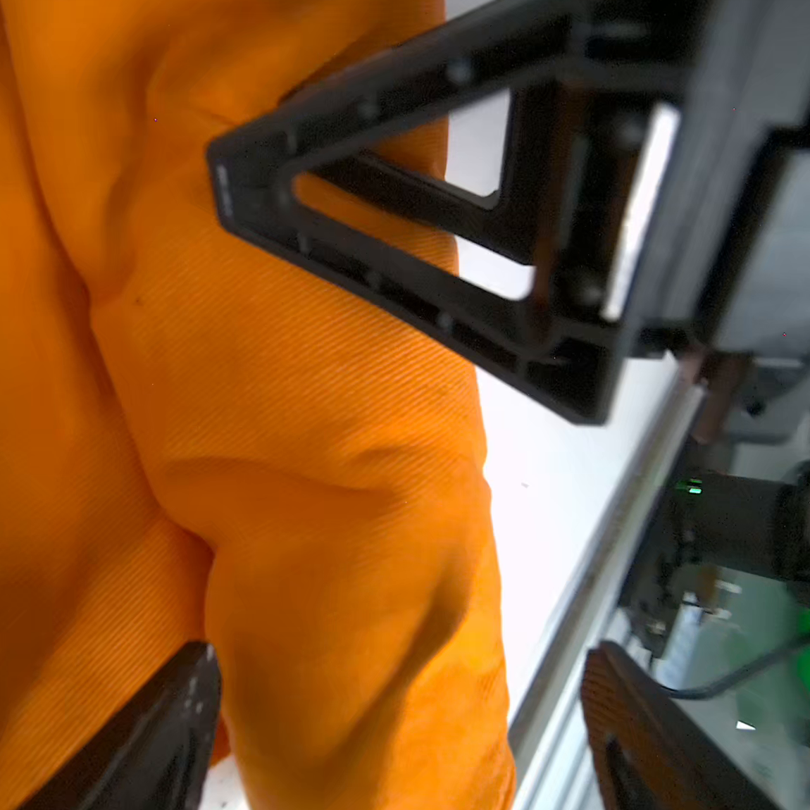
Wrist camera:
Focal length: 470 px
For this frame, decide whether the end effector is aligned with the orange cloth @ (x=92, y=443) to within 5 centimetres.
No

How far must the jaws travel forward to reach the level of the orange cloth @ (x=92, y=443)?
0.042 metres

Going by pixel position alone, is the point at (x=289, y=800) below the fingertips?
Yes

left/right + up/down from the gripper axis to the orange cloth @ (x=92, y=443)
Left by 0.082 metres and up by 0.021 metres

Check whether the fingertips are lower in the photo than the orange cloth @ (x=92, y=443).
Yes

